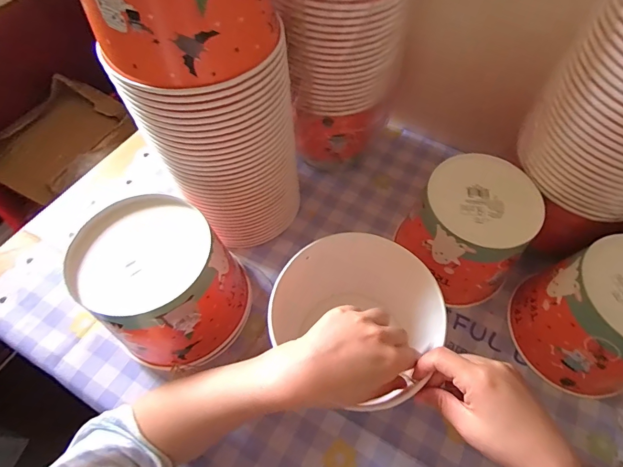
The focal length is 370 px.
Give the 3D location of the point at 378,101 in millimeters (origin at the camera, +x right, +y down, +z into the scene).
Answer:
(91, -176, 486)

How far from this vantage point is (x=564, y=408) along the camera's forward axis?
1.333ft

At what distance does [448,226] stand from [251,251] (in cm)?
27.5

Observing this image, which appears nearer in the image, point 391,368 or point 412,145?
point 391,368

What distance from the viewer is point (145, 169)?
0.609m

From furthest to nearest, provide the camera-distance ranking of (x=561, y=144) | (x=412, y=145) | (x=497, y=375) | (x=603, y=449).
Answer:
(x=412, y=145), (x=603, y=449), (x=561, y=144), (x=497, y=375)

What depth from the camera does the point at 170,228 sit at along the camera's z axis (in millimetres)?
381

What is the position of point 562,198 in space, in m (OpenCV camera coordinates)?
(0.280, -0.039, 0.389)

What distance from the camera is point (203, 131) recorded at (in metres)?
0.375

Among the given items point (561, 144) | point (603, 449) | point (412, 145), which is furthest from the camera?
point (412, 145)

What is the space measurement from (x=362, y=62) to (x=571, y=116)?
227 mm

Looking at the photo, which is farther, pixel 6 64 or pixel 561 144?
pixel 6 64

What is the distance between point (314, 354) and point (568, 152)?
0.317 meters

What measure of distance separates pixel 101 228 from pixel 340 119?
0.305 metres

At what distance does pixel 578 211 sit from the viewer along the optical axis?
1.300 feet

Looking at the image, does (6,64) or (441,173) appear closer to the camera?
(441,173)

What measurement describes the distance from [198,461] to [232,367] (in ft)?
0.517

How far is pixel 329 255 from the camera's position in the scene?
378 millimetres

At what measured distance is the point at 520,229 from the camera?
38.5cm

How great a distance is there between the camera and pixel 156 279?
353 millimetres

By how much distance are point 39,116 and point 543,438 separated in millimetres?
1128

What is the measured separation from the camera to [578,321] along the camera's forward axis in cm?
35.4

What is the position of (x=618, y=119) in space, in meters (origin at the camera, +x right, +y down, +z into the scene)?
(0.266, -0.099, 0.298)
